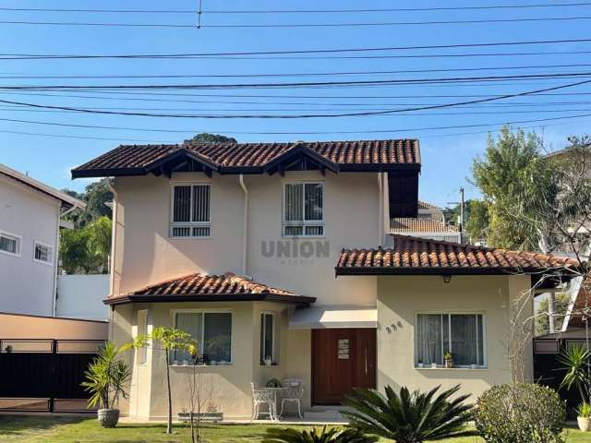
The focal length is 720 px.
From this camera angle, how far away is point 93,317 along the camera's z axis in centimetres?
4200

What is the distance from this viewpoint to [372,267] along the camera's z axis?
2156 centimetres

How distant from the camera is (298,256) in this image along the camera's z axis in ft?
82.3

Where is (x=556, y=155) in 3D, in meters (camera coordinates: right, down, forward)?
(11.19, -2.83, 31.08)

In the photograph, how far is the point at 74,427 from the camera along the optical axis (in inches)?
824

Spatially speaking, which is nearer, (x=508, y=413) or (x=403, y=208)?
(x=508, y=413)

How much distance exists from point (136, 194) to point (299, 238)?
6.34 m

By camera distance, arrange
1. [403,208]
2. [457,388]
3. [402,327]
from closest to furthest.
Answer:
[457,388]
[402,327]
[403,208]

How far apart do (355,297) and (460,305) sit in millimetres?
3661

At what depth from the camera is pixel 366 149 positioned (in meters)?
26.7

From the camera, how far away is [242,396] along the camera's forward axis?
74.6ft

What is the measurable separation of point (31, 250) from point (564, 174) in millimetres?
23893

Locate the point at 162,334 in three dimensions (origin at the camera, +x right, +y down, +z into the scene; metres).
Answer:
(-3.67, 3.13, 20.05)

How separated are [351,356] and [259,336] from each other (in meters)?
3.43

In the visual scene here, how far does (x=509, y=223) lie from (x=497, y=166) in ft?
14.4

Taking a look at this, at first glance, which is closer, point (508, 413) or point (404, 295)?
point (508, 413)

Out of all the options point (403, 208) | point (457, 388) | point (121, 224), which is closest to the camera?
point (457, 388)

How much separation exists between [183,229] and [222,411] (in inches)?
268

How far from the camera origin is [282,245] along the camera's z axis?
25.3 meters

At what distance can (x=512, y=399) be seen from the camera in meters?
14.3

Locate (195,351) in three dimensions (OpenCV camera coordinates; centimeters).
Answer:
(-289, 374, 2091)

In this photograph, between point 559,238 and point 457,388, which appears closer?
point 457,388

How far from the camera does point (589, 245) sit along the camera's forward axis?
2008 cm
